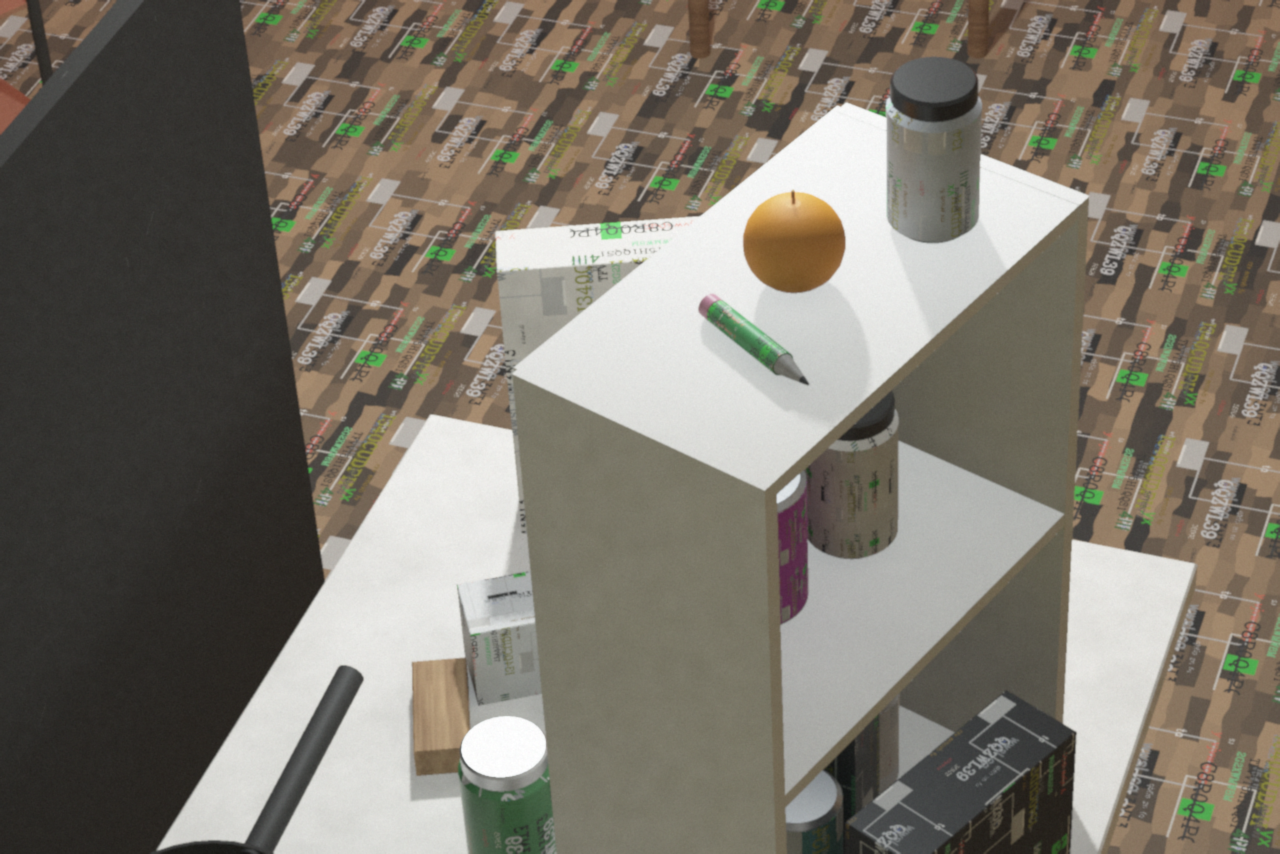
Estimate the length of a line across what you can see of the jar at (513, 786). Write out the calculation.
Actual size ≈ 6.4 cm
Edge pixels: (460, 791), (549, 783)
Size in pixels = √((549 − 460)² + (791 − 783)²) = 89 px
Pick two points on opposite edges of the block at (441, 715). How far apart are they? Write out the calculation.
Actual size ≈ 4.4 cm
Edge pixels: (413, 717), (469, 715)
Size in pixels = √((469 − 413)² + (717 − 715)²) = 56 px
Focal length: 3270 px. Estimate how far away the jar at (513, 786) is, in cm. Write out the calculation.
Distance from the camera = focal length × actual size / size in pixels = 3270 × 6.4 / 89 = 235.1 cm
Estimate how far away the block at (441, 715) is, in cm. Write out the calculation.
Distance from the camera = focal length × actual size / size in pixels = 3270 × 4.4 / 56 = 256.9 cm
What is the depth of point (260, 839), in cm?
235.2
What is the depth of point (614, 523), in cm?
204.3
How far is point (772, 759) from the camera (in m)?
2.07
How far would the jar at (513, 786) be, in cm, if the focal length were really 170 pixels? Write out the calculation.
Distance from the camera = focal length × actual size / size in pixels = 170 × 6.4 / 89 = 12.2 cm
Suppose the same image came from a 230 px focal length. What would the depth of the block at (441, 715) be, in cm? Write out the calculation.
Distance from the camera = focal length × actual size / size in pixels = 230 × 4.4 / 56 = 18.1 cm
